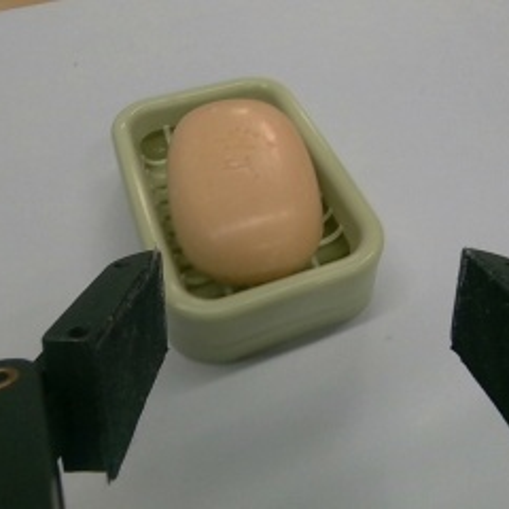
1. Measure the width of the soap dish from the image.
around 8.3cm
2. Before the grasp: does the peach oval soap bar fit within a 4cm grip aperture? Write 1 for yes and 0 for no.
0
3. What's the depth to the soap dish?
around 15.1cm
